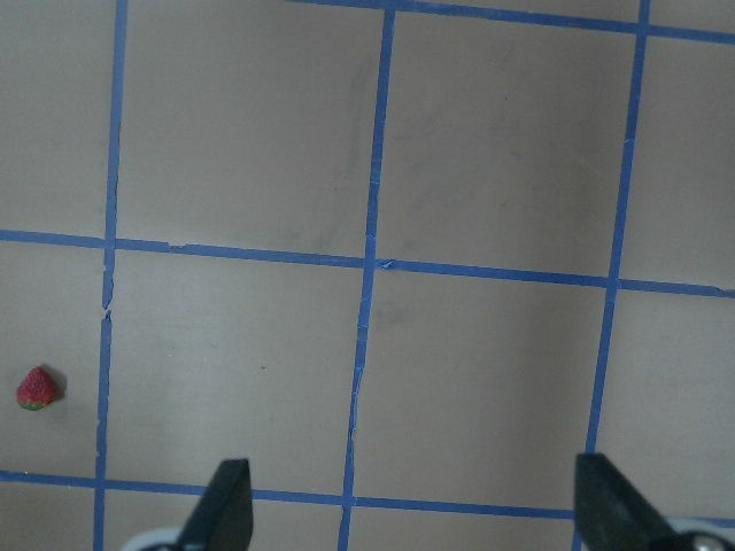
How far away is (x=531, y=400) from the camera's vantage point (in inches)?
20.78

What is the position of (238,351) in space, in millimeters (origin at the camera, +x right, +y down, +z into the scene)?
(-126, 72, 515)

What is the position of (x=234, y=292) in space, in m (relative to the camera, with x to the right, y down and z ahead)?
(-0.128, 0.014, 0.508)

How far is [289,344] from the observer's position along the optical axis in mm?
515

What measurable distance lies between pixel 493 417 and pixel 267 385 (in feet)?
0.738

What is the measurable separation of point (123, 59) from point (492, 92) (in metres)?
0.338

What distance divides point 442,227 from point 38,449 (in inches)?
17.67

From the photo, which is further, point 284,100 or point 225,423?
point 225,423

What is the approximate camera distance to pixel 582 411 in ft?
1.740

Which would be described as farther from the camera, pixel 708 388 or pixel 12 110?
pixel 708 388

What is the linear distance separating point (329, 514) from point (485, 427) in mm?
179

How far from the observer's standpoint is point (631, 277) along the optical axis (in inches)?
20.34

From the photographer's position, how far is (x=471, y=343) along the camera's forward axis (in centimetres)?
52.0

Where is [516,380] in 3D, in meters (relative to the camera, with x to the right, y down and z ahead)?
(0.145, 0.102, 0.525)

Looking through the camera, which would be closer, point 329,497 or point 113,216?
point 113,216

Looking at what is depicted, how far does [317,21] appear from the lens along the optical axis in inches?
19.05

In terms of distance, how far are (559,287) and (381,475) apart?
0.838ft

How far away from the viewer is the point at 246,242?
50.4 centimetres

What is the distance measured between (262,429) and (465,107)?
365 millimetres

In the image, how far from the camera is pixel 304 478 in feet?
1.740

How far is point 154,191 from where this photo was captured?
496 millimetres

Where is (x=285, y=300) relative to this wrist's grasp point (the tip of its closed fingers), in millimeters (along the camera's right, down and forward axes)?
(-92, -36, 350)

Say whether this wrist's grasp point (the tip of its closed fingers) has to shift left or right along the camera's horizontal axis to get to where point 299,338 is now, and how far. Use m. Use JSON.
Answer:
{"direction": "left", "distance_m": 0.080}

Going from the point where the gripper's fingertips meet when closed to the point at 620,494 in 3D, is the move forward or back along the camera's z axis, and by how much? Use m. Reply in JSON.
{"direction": "back", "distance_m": 0.039}

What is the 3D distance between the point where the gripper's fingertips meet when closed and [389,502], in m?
0.411
